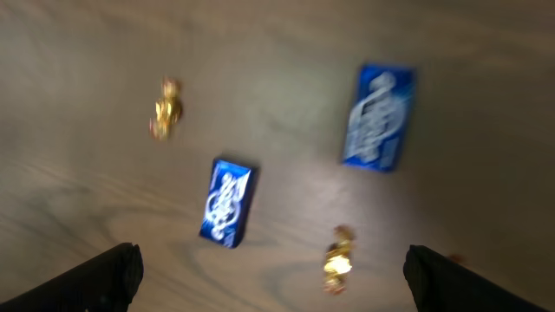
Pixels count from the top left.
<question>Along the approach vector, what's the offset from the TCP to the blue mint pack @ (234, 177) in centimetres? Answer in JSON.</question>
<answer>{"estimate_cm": 13.7}</answer>
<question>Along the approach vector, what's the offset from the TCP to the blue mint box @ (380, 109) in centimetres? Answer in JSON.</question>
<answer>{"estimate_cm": 12.3}</answer>
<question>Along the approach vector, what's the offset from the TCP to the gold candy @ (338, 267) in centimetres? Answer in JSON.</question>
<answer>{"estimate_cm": 10.0}</answer>
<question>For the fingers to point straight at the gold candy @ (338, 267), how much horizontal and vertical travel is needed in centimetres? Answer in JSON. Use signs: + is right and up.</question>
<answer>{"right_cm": 5.2, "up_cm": -12.6}</answer>
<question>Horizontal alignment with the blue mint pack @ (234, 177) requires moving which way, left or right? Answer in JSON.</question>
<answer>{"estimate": "left"}</answer>
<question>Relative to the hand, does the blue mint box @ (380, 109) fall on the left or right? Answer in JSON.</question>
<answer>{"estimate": "right"}</answer>
